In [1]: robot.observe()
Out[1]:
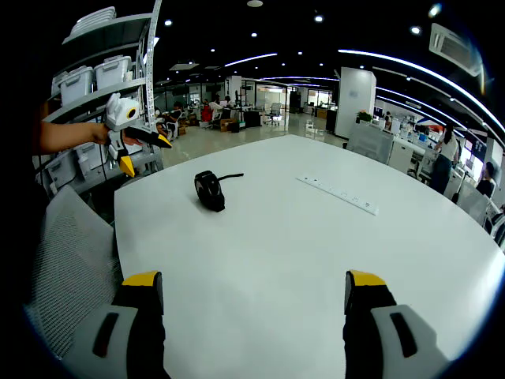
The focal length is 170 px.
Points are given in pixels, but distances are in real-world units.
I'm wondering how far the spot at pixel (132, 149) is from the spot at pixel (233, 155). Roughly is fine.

88 cm

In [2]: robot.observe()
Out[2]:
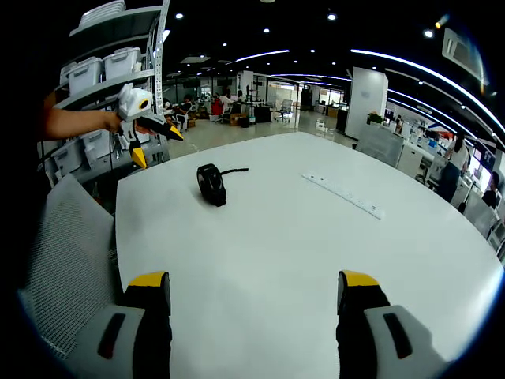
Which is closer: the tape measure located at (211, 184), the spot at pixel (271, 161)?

the tape measure located at (211, 184)

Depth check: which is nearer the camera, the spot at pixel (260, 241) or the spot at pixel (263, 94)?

the spot at pixel (260, 241)

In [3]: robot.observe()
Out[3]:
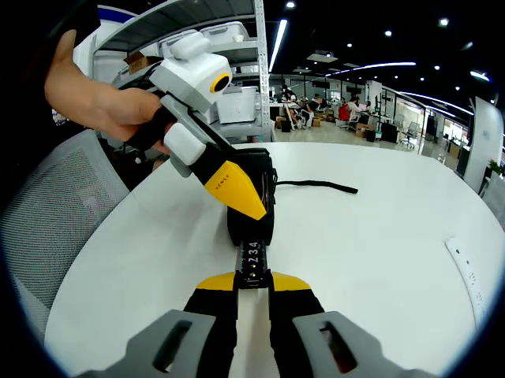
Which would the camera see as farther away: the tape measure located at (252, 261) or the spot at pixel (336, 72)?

the spot at pixel (336, 72)

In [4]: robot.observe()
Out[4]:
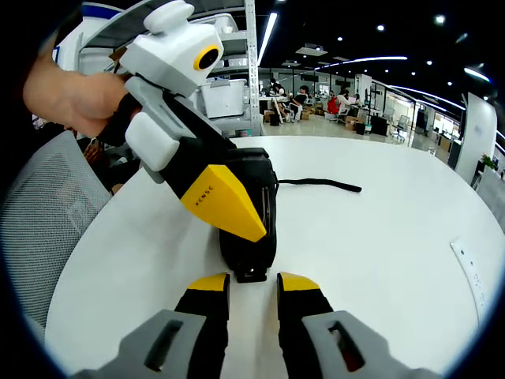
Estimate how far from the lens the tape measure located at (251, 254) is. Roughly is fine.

11 cm

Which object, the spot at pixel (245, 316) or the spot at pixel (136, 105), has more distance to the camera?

the spot at pixel (245, 316)

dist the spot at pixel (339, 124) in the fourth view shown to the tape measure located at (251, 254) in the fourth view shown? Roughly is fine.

501 cm

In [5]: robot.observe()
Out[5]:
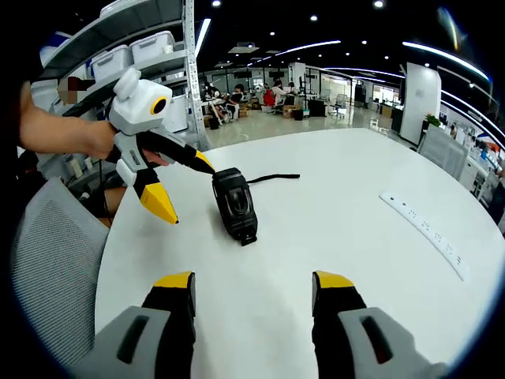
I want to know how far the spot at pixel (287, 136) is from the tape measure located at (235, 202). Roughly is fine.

49 cm

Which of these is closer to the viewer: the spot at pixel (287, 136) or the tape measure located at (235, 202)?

the tape measure located at (235, 202)

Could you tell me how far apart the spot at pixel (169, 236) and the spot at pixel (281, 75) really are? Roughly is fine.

657 cm

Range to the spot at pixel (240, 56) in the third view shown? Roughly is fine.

91 cm

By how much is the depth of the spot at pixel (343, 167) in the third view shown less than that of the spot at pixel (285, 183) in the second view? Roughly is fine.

17 cm

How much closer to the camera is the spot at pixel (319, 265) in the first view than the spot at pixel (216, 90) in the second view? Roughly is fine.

500 cm

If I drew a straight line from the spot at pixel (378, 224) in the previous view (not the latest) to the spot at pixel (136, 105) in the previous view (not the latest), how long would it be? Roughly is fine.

26 cm

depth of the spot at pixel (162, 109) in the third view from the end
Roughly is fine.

13 cm

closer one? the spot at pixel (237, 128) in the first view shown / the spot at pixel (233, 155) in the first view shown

the spot at pixel (233, 155) in the first view shown

